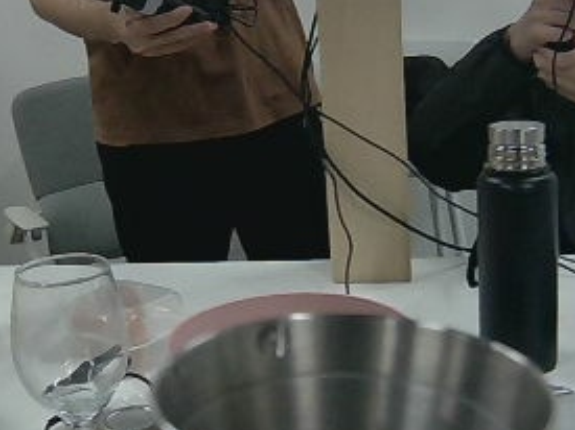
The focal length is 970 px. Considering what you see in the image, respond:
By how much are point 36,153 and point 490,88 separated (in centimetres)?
118.2

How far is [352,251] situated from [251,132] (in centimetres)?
41.2

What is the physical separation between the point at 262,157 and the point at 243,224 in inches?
4.78

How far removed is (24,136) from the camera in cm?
213.8

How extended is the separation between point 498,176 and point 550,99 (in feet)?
1.890

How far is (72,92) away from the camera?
2.159m

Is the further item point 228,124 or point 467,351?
point 228,124

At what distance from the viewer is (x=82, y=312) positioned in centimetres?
61.1

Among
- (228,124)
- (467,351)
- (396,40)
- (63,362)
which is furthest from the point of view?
(228,124)

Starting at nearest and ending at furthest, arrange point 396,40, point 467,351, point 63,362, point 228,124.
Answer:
1. point 467,351
2. point 63,362
3. point 396,40
4. point 228,124

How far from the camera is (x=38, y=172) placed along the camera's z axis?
2.172 metres

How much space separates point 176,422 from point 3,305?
94.9cm

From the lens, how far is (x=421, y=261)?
1224mm

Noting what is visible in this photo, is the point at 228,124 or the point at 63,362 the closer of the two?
the point at 63,362

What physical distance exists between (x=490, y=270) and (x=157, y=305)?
0.320 meters

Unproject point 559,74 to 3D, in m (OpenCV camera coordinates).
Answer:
(0.333, -0.173, 1.201)

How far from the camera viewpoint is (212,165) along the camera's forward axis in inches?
59.33

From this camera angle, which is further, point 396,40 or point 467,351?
point 396,40

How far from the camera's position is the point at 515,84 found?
130.4cm

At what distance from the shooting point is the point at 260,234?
157.3 centimetres

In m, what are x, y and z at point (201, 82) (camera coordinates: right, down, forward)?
(-0.129, -0.200, 1.454)

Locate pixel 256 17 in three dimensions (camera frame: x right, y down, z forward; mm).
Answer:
(-47, -295, 1446)

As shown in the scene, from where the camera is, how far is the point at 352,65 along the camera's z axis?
1.092 meters
